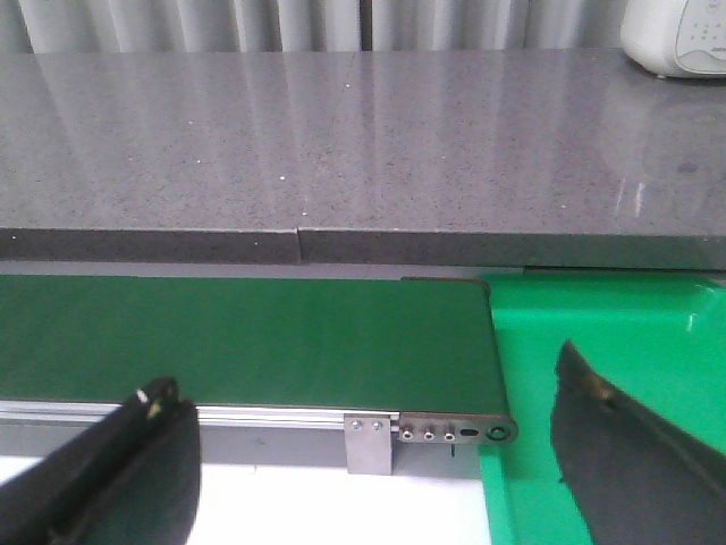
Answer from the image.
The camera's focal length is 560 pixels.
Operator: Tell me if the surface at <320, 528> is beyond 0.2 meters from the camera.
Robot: Yes.
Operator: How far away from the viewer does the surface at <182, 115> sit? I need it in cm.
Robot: 80 centimeters.
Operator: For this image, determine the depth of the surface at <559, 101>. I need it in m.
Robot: 0.80 meters.
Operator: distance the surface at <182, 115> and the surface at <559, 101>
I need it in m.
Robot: 0.54 meters.
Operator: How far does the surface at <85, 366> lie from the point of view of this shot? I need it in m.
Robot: 0.44 meters.
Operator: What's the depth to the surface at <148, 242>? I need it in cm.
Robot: 56 centimeters.
